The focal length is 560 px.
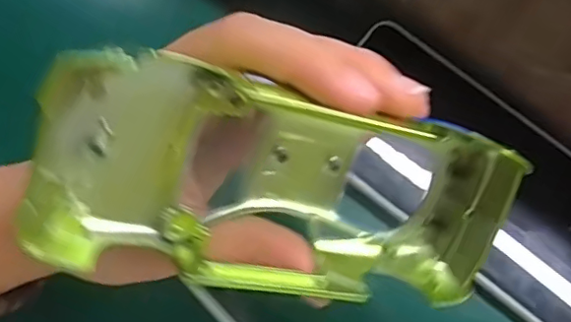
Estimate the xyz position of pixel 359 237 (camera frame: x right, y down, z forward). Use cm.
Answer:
(2.4, 2.5, 18.2)

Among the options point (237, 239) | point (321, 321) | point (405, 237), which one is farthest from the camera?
point (321, 321)

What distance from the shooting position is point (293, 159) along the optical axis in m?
0.176

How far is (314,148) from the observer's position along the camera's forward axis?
177 millimetres

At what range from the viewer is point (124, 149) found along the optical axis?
5.61 inches

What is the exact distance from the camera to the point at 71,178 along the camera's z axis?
140 millimetres

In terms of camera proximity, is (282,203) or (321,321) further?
(321,321)

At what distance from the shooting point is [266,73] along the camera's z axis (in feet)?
0.449

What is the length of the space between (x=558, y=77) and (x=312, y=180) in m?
0.130

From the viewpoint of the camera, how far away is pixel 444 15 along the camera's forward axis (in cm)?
23.2

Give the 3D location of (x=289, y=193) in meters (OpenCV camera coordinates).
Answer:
(0.001, 0.010, 0.179)

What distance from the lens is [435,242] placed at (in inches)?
7.39

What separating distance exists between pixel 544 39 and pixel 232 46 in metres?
0.147

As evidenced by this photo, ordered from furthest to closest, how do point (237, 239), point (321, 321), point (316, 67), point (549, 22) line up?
1. point (321, 321)
2. point (549, 22)
3. point (237, 239)
4. point (316, 67)

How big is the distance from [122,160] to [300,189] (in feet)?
0.195

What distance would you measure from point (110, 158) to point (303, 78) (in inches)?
2.08

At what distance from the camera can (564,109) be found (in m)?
0.257

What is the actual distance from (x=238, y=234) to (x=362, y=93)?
5.9 centimetres

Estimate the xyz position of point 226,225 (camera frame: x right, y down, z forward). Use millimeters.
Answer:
(-17, 19, 166)

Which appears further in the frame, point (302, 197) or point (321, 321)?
point (321, 321)

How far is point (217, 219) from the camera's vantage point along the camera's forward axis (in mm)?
166

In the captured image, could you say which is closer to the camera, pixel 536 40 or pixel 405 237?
pixel 405 237
